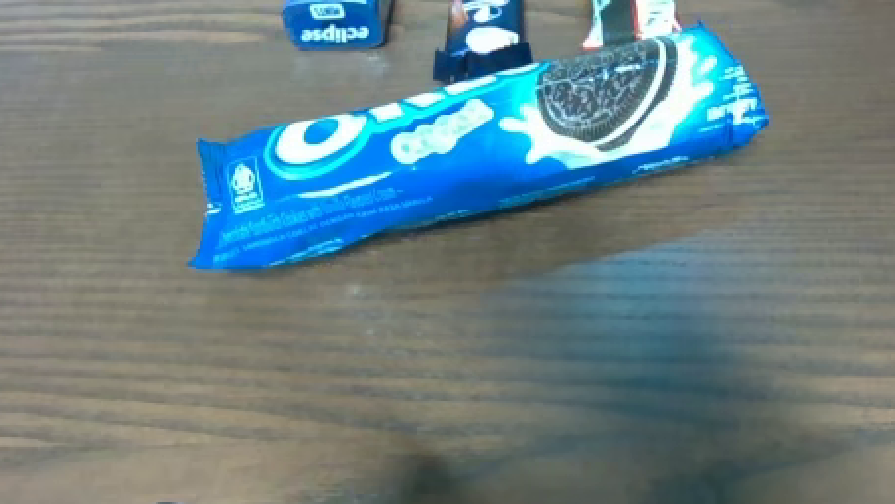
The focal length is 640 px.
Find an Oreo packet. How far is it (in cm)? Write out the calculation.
Pixel: (544, 131)
Opposite edges: (208, 210), (751, 84)
Size in the image = √((751 - 208)² + (210 - 84)²) = 557 px
Physical size ≈ 17.0 cm
Depth = focal length × physical size / size in the image = 640 × 17.0 / 557 = 19.5 cm
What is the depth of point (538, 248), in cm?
21.7
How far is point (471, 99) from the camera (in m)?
0.20
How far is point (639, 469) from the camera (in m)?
0.18
